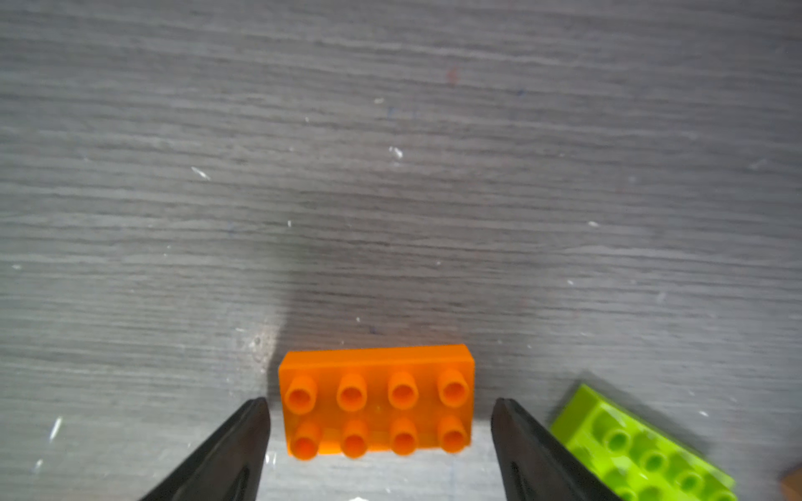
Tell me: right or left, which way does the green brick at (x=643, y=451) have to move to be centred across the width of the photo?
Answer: left
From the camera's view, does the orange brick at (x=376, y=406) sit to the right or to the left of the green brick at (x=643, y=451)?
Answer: left
